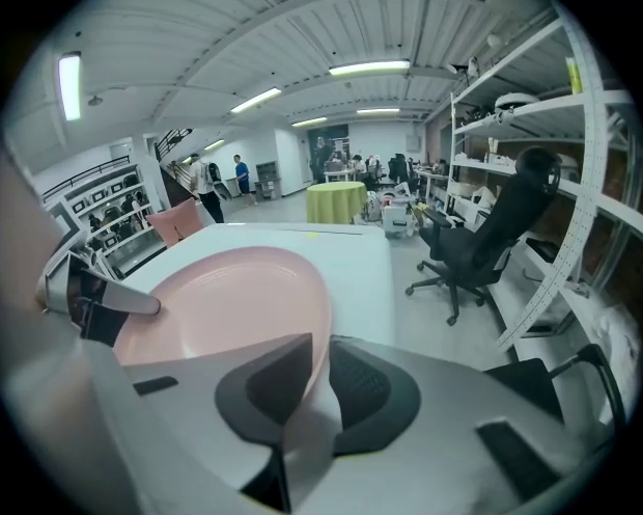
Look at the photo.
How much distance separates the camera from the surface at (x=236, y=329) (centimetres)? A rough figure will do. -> 16cm
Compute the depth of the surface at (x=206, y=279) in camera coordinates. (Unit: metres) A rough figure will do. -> 0.22m
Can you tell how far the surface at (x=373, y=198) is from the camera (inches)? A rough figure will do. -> 95in
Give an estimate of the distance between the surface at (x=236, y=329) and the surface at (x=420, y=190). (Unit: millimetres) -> 5168mm
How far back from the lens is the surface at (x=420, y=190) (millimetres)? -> 3886mm
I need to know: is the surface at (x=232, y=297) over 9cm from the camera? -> Yes
